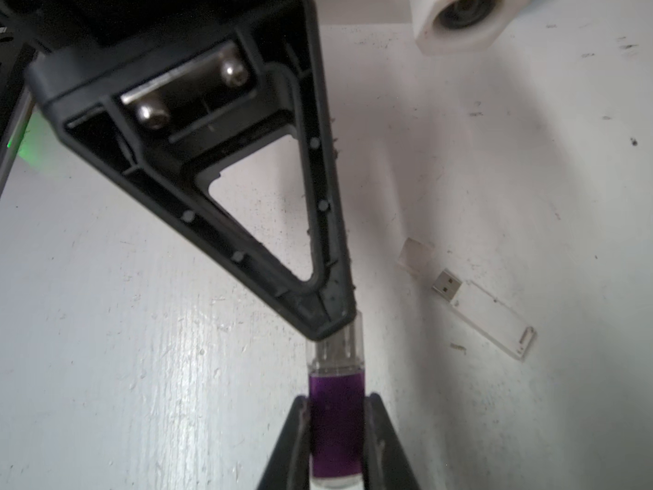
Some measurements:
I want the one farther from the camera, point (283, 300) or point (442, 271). point (442, 271)
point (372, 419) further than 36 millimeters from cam yes
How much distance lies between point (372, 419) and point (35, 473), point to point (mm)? 182
